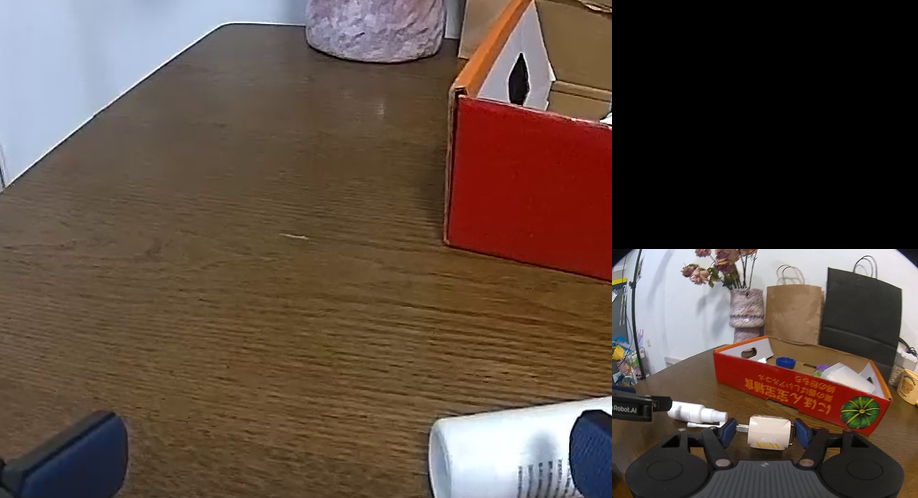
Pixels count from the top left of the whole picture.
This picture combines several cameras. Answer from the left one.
Query: I'm trying to figure out if the bottle at (548, 453) or the spot at pixel (142, 27) is closer to the camera. Which?
Result: the bottle at (548, 453)
Query: does the spot at pixel (177, 352) exceed 4 in in distance from the camera
Write 1 for yes and 0 for no.
Result: 1
Query: Using depth, how far is the bottle at (548, 453) from the spot at pixel (142, 27)? A rough figure will do.
Result: ~25 in
Query: Please verify whether the lens is less than 9.1 in from the spot at pixel (470, 39). Write 1 for yes and 0 for no.
Result: 0
